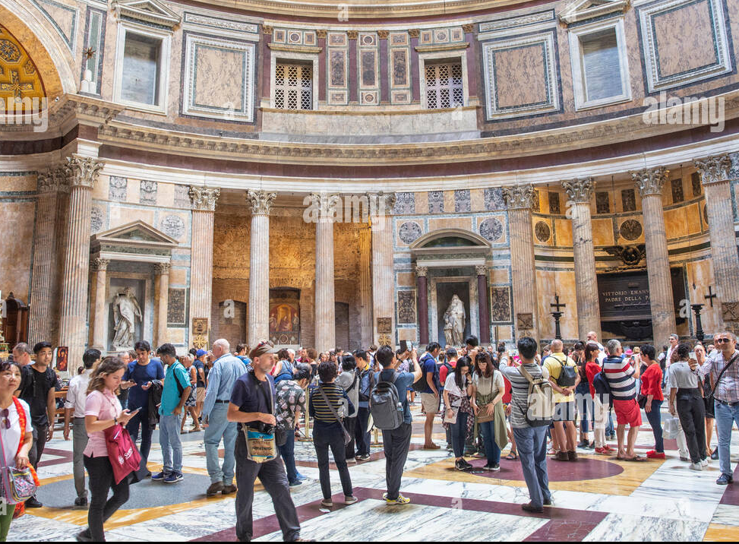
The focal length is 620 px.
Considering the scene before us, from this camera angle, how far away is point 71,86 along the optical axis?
18.9 meters

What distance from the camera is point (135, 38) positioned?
20.7 metres

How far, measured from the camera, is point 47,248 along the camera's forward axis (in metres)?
18.8

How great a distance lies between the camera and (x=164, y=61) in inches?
816

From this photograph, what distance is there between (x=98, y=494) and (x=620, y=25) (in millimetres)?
21962

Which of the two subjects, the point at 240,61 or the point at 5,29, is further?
the point at 240,61

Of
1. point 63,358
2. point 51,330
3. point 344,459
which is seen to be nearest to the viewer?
point 344,459

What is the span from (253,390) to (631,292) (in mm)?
20571

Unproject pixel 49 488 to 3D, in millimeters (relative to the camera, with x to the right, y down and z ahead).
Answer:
(-3824, 2577, 7309)

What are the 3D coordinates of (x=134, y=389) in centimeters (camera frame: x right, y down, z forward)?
(-284, 141, 736)

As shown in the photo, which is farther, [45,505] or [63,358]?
[63,358]

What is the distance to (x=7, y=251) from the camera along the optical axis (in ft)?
62.4

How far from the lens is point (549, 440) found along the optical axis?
1062cm

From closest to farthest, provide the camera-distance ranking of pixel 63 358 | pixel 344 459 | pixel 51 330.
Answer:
1. pixel 344 459
2. pixel 63 358
3. pixel 51 330

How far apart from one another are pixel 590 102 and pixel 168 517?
774 inches

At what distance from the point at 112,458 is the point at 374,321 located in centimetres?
1657

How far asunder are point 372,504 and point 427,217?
1605 cm

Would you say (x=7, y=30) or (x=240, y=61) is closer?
(x=7, y=30)

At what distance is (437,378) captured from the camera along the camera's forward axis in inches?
405

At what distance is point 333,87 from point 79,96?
891 cm

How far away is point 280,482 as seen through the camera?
4.93m

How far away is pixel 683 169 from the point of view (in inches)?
861

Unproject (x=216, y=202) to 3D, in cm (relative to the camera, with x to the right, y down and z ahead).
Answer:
(-540, -245, 2133)
